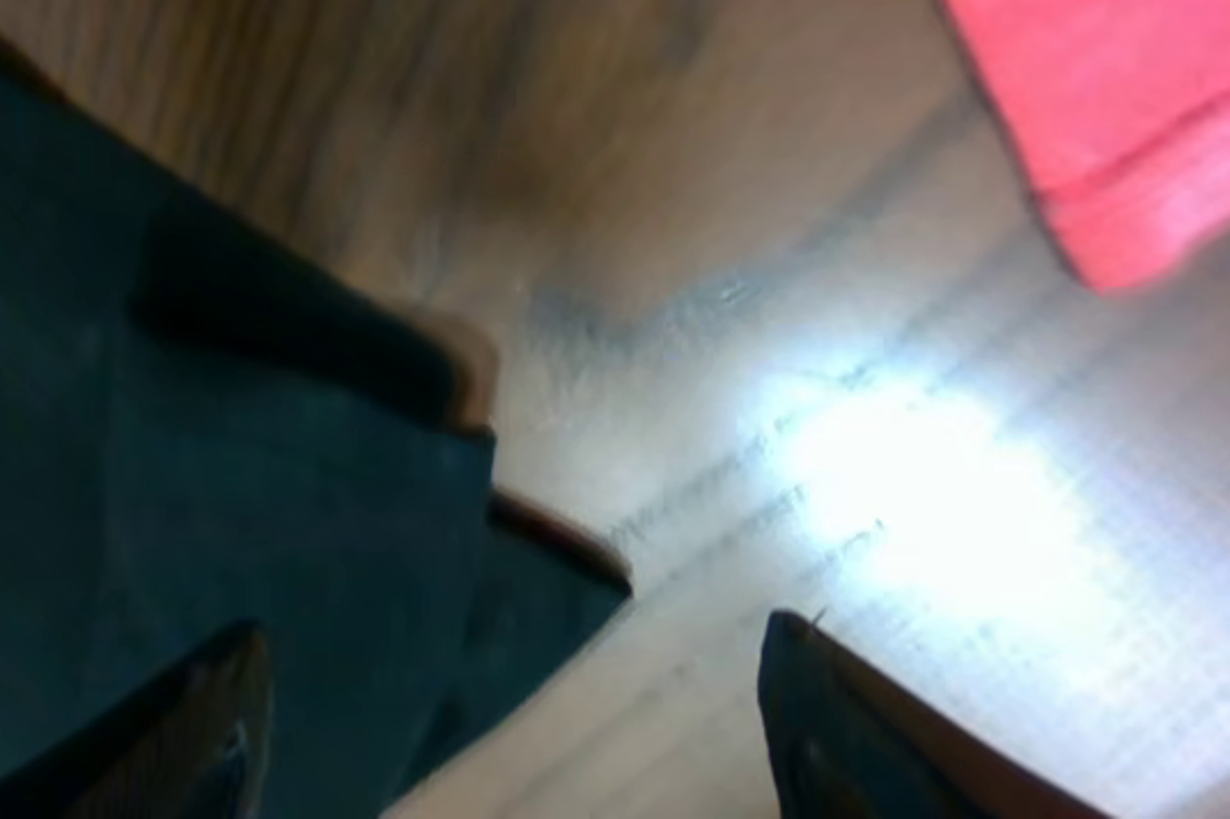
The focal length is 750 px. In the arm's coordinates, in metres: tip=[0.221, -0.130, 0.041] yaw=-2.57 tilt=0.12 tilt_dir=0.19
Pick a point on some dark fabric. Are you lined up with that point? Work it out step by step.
Dark fabric: at (120, 455)
Where the gripper would land: (542, 467)
Offset right in the image ≈ -0.089 m
Offset up in the image ≈ -0.001 m
Image right, in the arm's axes = (cos(yaw), sin(yaw)) = (cos(-2.57), sin(-2.57)) = (-0.841, -0.541)
Image up, in the arm's axes = (-sin(yaw), cos(yaw)) = (0.541, -0.841)
Move = offset right * image right + offset up * image up = -0.089 * (-0.841, -0.541) + (-0.001) * (0.541, -0.841) = (0.074, 0.049) m
New position = tip + move = (0.221, -0.130) + (0.074, 0.049) = (0.295, -0.081) m
Distance to move = sqrt(0.074^2 + 0.049^2) = 0.089 m
Lined up (within 0.02 m)? 0.089 >= 0.02, so no
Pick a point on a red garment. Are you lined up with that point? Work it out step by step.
Red garment: at (1116, 69)
Where the gripper would land: (542, 467)
Offset right in the image ≈ 0.083 m
Offset up in the image ≈ 0.072 m
Image right, in the arm's axes = (cos(yaw), sin(yaw)) = (cos(-2.57), sin(-2.57)) = (-0.841, -0.541)
Image up, in the arm's axes = (-sin(yaw), cos(yaw)) = (0.541, -0.841)
Move = offset right * image right + offset up * image up = 0.083 * (-0.841, -0.541) + 0.072 * (0.541, -0.841) = (-0.031, -0.105) m
New position = tip + move = (0.221, -0.130) + (-0.031, -0.105) = (0.190, -0.235) m
Distance to move = sqrt((-0.031)^2 + (-0.105)^2) = 0.109 m
Lined up (within 0.02 m)? 0.109 >= 0.02, so no
